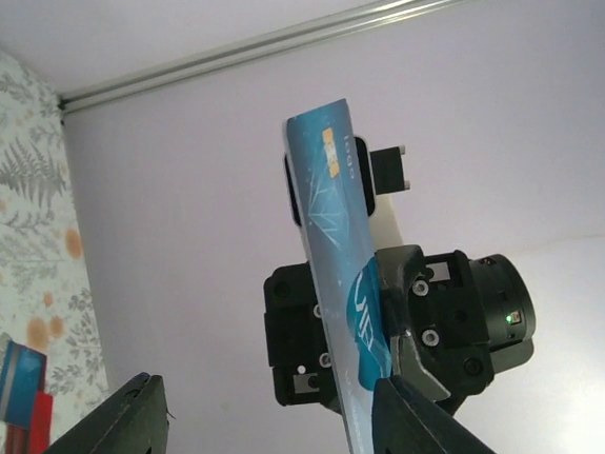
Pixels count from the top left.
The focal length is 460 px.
The camera sees the point at column 335, row 14 at a depth of 75.4 cm.
The distance from the camera to the point at column 244, row 432 comes out to 72.8 cm.
Looking through the camera, the point at column 182, row 50 is about 73.2 cm away.
Of the point at column 271, row 253 and the point at column 99, row 4, the one farther from the camera is the point at column 271, row 253.
Looking at the point at column 146, row 97 and the point at column 29, row 320, the camera sits closer to the point at column 29, row 320.
